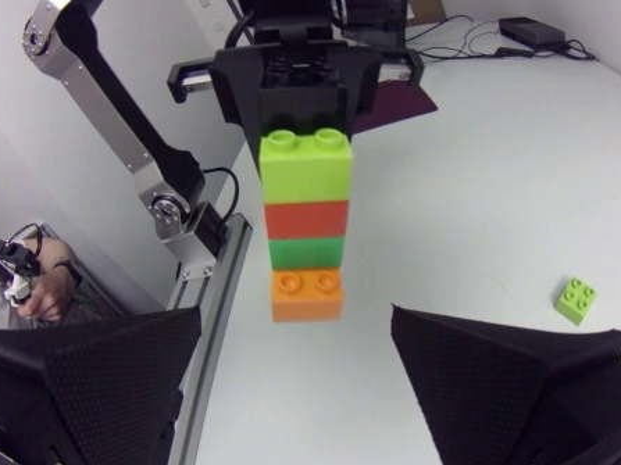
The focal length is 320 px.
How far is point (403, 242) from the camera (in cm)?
35.2
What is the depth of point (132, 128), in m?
0.305
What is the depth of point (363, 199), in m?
0.436
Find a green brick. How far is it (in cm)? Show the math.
Location: (304, 160)
Opposite edges: (260, 167), (352, 164)
Span in pixels = √((352 − 260)² + (167 − 164)²) = 92 px
True span ≈ 3.1 cm
Distance = focal length × true span ÷ span in pixels = 320 × 3.1 ÷ 92 = 10.8 cm
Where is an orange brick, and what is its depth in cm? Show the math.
Location: (299, 221)
Opposite edges: (266, 222), (347, 218)
Span in pixels = √((347 − 266)² + (222 − 218)²) = 81 px
True span ≈ 3.0 cm
Distance = focal length × true span ÷ span in pixels = 320 × 3.0 ÷ 81 = 11.9 cm
